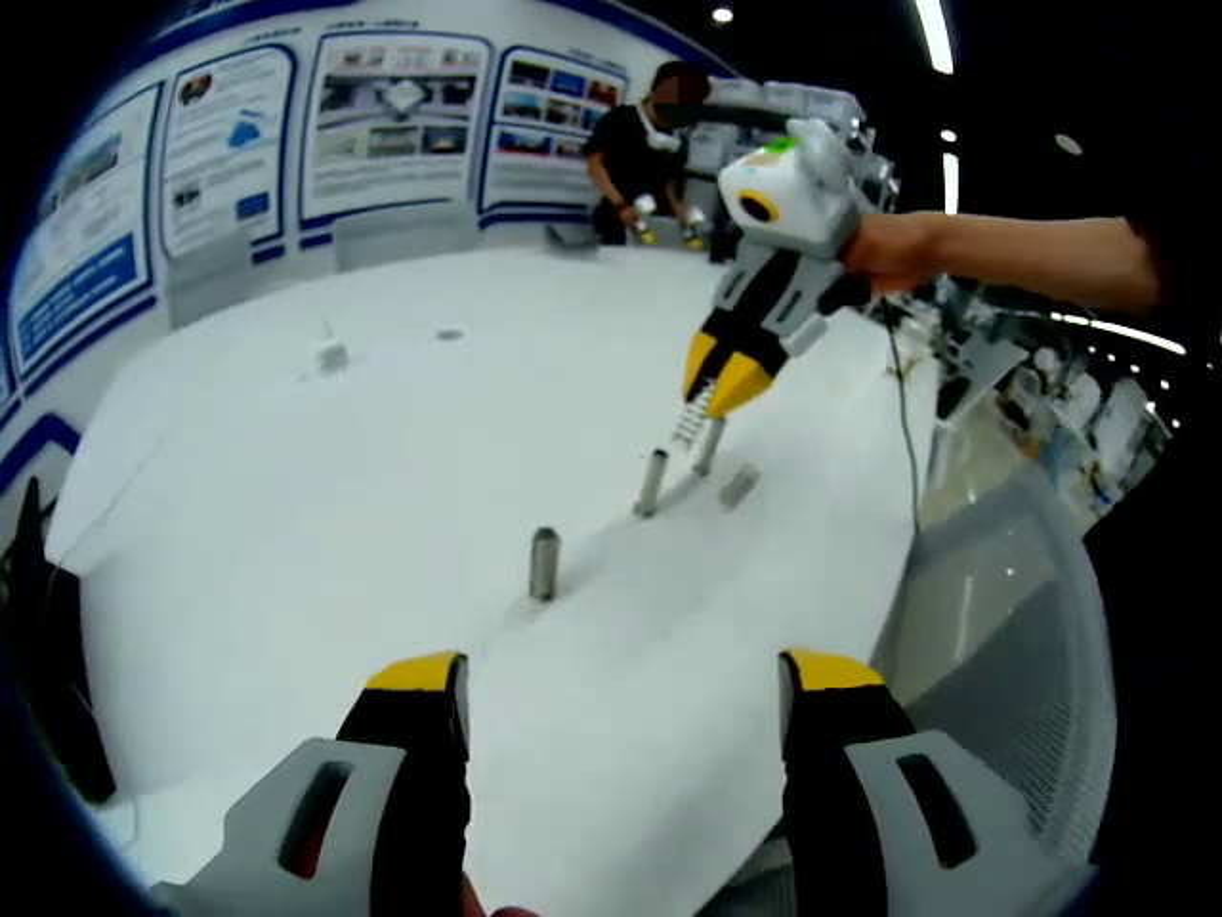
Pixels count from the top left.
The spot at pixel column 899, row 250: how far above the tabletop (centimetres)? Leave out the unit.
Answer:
24.1
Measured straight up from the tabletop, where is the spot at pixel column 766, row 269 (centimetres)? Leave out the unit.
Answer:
19.0
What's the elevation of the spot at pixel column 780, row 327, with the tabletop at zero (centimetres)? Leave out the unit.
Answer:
16.4
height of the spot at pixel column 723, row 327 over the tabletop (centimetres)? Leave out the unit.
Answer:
14.6
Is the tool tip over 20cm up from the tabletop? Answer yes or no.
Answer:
No
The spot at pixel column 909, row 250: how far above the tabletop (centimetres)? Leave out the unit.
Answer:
24.5
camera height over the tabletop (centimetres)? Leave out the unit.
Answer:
21.9
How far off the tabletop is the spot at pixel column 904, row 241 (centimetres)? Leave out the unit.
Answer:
25.0
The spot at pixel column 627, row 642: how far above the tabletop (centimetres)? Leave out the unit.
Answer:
0.0
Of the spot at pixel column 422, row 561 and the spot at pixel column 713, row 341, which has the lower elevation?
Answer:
spot at pixel column 422, row 561
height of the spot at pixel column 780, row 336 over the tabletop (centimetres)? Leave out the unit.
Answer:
15.9
